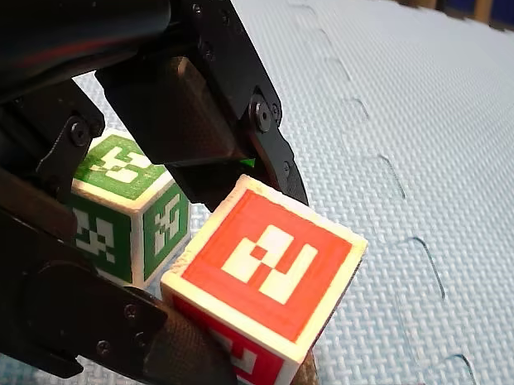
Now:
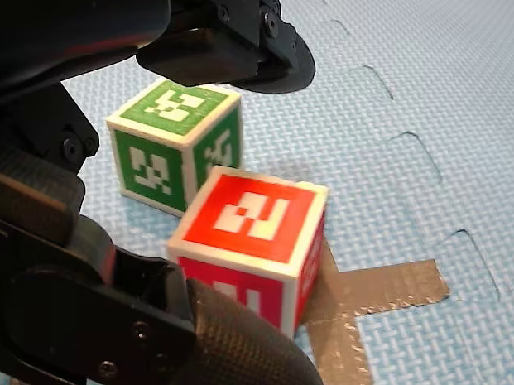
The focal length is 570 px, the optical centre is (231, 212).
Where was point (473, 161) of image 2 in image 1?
[480, 279]
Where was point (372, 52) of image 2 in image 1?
[390, 142]
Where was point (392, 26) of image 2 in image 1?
[415, 116]
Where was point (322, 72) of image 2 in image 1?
[333, 156]
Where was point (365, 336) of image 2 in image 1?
out of view
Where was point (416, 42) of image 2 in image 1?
[437, 137]
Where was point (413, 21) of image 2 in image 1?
[437, 113]
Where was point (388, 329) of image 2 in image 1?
out of view
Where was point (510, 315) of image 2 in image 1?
out of view
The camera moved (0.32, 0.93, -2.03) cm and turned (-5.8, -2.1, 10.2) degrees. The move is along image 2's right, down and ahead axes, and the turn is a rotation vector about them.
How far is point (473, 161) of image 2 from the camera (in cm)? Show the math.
Match in image 1: (480, 279)
Lens distortion: too large to triangulate
Depth by eye ≈ 20.8 cm
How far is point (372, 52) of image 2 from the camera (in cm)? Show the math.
Match in image 1: (390, 142)
Lens distortion: too large to triangulate
Depth by eye ≈ 27.6 cm
